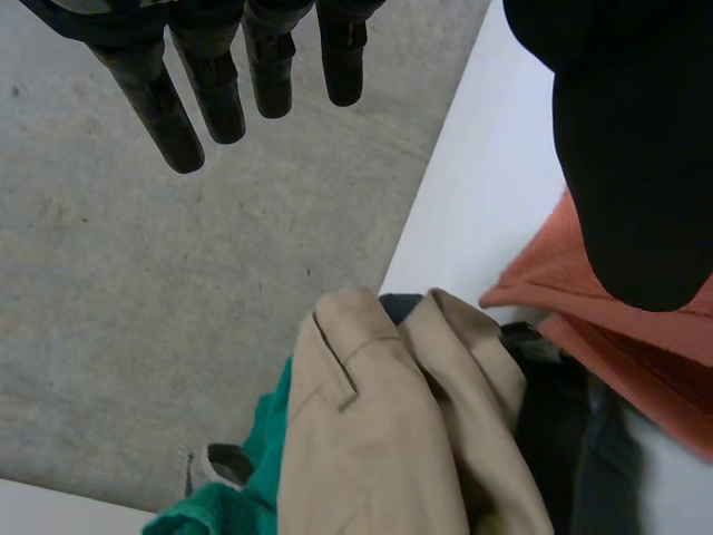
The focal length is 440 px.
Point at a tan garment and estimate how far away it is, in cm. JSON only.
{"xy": [399, 443], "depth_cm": 15.8}
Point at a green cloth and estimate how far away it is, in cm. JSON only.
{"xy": [216, 509], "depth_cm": 25.6}
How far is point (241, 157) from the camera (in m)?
0.553
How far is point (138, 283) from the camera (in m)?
0.541
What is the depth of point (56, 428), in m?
0.535
